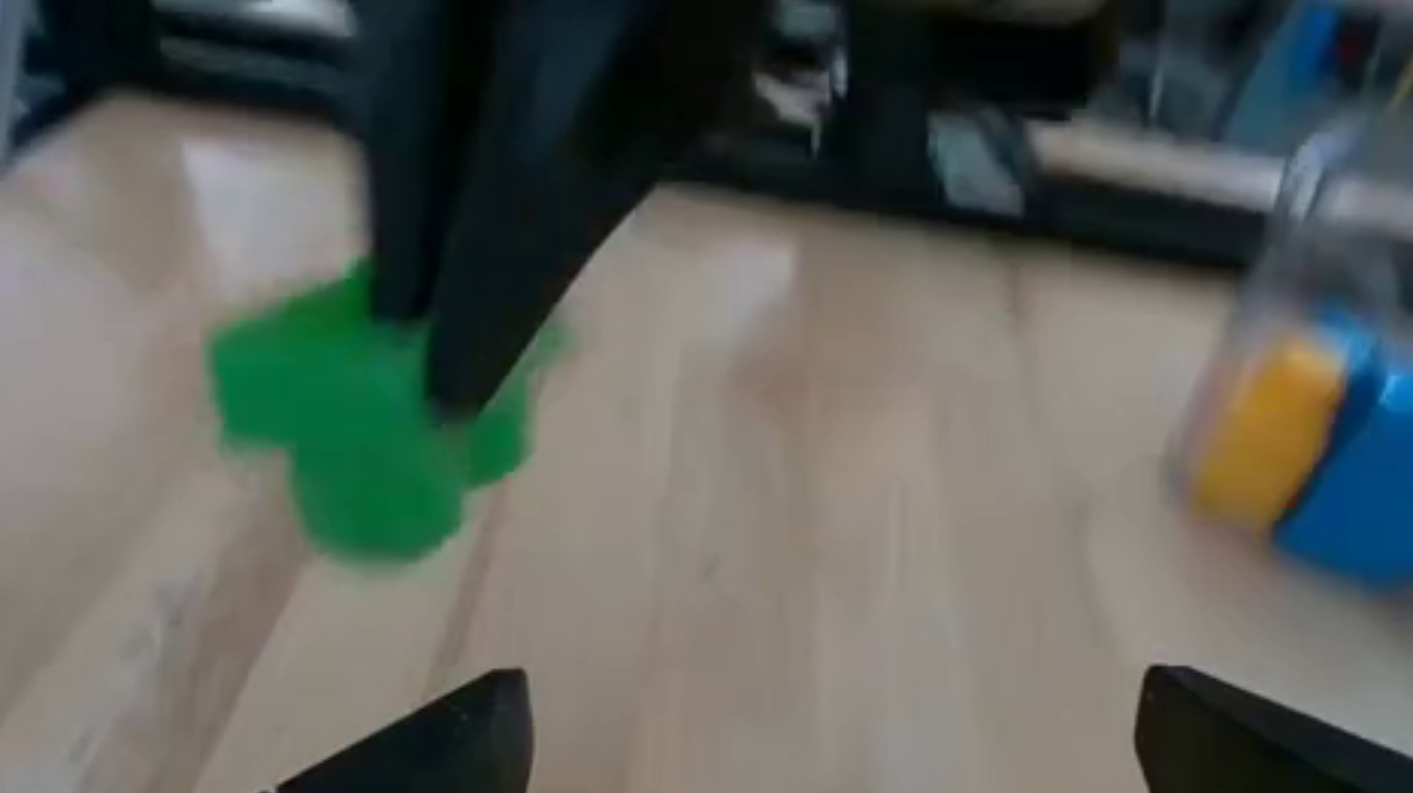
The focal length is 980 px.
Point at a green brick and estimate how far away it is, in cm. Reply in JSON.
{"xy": [370, 437], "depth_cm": 14.1}
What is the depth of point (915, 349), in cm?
39.5
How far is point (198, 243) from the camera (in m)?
0.362
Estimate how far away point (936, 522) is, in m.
0.319
